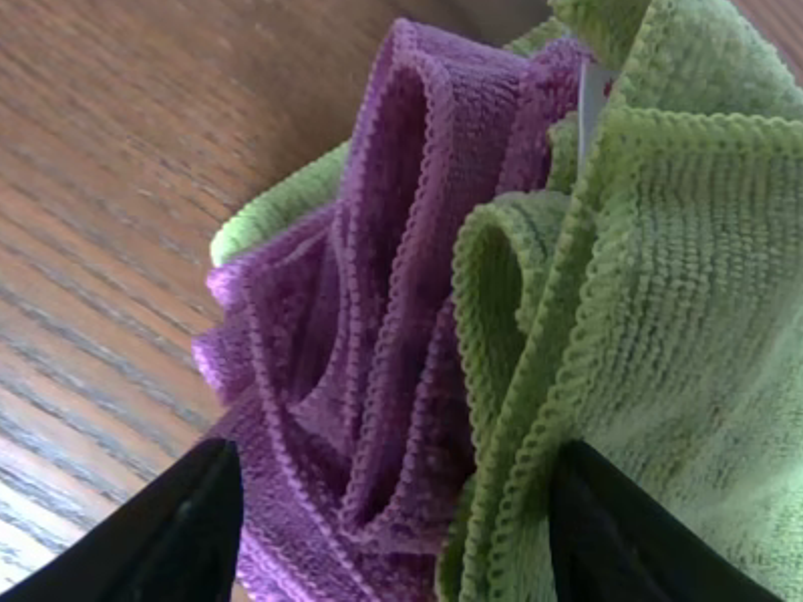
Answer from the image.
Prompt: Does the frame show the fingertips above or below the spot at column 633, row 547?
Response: above

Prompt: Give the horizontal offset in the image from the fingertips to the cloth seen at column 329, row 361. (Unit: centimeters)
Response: left: 1.1 centimeters

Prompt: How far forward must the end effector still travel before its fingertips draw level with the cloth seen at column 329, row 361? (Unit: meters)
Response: 0.037 meters

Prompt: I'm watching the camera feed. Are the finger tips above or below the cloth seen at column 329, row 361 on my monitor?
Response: below

